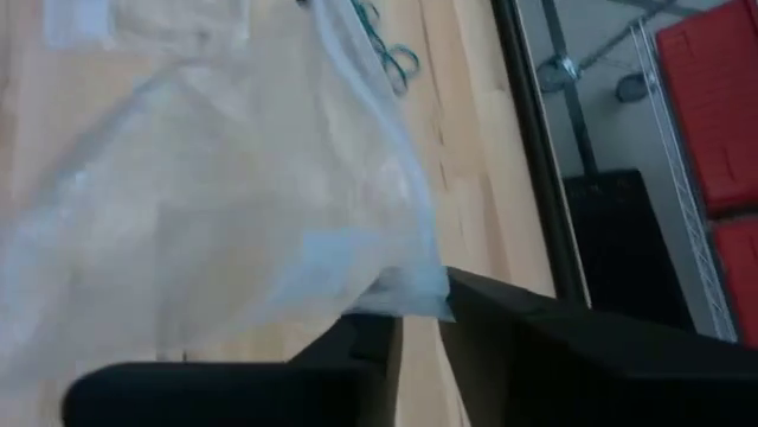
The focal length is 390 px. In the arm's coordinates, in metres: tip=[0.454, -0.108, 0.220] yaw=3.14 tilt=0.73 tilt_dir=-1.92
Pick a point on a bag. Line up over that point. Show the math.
Bag: at (409, 291)
Spot straight below the gripper: (418, 281)
Offset right in the image: about -0.009 m
Offset up in the image: about -0.005 m
Image right, in the arm's axes = (cos(yaw), sin(yaw)) = (cos(3.14), sin(3.14)) = (-1.000, 0.002)
Image up, in the arm's axes = (-sin(yaw), cos(yaw)) = (-0.002, -1.000)
Move = offset right * image right + offset up * image up = -0.009 * (-1.000, 0.002) + (-0.005) * (-0.002, -1.000) = (0.009, 0.005) m
Goal = tip + move = (0.454, -0.108) + (0.009, 0.005) = (0.463, -0.103) m
Distance to move = sqrt(0.009^2 + 0.005^2) = 0.010 m
Lined up to begin with (within 0.02 m)? 0.010 < 0.02, so yes
